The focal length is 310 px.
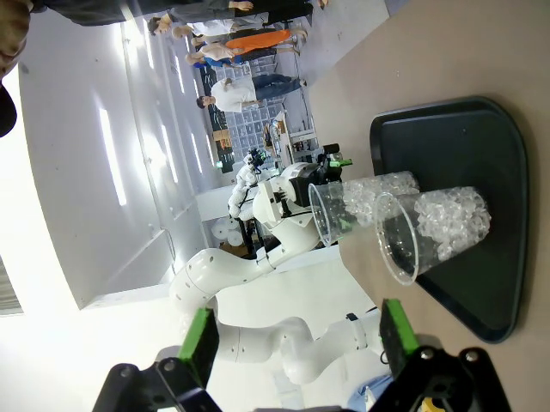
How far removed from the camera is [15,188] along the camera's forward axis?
1695 mm

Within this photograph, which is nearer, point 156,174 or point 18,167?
point 18,167

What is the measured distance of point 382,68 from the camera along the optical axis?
0.41 metres

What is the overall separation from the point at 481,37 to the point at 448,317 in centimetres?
37.0

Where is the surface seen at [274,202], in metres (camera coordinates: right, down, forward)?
(-0.001, -0.025, 0.550)

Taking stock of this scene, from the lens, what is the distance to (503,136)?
0.710 ft

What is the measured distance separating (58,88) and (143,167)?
1799mm

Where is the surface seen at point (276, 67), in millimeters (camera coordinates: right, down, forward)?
(23, -3018, 5745)

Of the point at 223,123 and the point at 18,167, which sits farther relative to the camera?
the point at 223,123

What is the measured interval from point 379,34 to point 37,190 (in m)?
2.36

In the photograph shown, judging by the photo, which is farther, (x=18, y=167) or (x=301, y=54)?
(x=301, y=54)

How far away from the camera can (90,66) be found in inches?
102.68

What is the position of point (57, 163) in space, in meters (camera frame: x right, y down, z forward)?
(-1.781, -0.429, 2.046)

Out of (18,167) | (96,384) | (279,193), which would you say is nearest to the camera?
(279,193)

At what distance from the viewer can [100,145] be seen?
2763 millimetres

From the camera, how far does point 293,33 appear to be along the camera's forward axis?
3526 millimetres

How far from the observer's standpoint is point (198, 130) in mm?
6315

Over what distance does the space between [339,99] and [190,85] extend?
21.543 ft

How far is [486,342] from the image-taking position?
0.27 metres

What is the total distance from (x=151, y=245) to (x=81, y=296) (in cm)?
154.9

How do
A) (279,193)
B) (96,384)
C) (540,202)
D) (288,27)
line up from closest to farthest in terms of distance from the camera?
(540,202) → (279,193) → (96,384) → (288,27)

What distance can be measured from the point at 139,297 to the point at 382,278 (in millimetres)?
1773

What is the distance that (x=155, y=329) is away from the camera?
1870 millimetres
